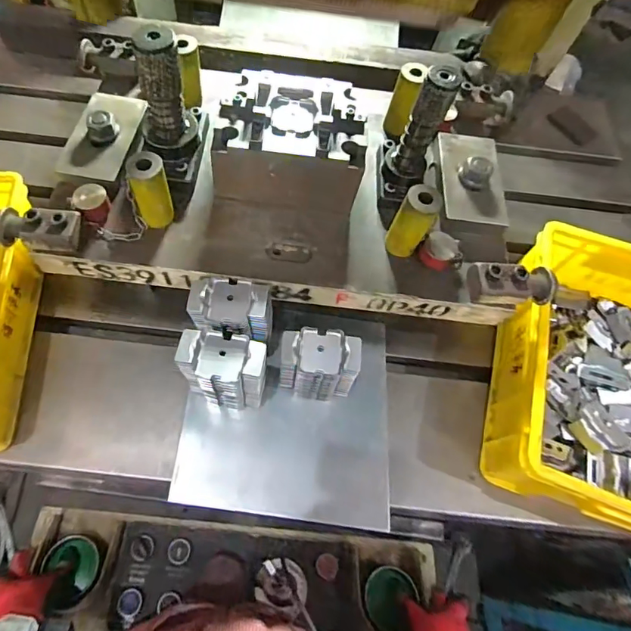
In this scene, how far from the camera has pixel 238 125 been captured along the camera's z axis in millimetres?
508

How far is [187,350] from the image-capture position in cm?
47.4

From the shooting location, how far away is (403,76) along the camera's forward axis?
0.59 m

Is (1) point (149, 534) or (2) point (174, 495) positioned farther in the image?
(1) point (149, 534)

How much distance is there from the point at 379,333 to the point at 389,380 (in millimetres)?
70

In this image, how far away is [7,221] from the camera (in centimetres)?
48.7

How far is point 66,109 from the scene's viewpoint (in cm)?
72.9

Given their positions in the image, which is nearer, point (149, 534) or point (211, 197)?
point (211, 197)

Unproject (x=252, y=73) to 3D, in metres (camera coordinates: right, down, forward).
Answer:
(-0.080, -0.307, 0.543)

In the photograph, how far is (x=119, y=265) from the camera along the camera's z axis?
0.54 m

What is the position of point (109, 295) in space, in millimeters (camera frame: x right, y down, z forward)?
(-298, -30, 633)

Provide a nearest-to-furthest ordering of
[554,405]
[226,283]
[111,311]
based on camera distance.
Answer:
[226,283], [554,405], [111,311]

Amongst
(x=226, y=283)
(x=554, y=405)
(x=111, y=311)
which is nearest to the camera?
(x=226, y=283)

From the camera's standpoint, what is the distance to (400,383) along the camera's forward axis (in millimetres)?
651

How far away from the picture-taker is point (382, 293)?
55.7 centimetres

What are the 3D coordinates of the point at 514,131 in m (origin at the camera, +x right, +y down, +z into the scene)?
(0.412, -0.386, 0.947)

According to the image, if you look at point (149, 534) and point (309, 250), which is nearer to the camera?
point (309, 250)

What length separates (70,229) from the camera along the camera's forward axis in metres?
0.50

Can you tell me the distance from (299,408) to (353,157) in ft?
1.09

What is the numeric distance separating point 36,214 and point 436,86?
46.3 centimetres

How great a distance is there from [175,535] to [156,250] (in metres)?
0.41

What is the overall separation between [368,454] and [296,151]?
0.39 m

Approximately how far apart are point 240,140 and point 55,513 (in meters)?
0.58
